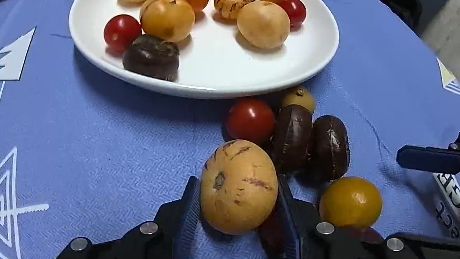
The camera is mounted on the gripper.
Looking at the pale yellow fruit located at (239,181), how wide is it? The breadth of the pale yellow fruit located at (239,181) is about 4 cm.
Which is further into the scene, the dark brown fruit located at (151,56) or the pale yellow fruit located at (239,181)? From the camera's viewpoint, the farther of the dark brown fruit located at (151,56) and the pale yellow fruit located at (239,181) is the dark brown fruit.
For this image, determine the depth of the white plate located at (218,67). The range from the camera to the white plate located at (218,67) is 18 cm.
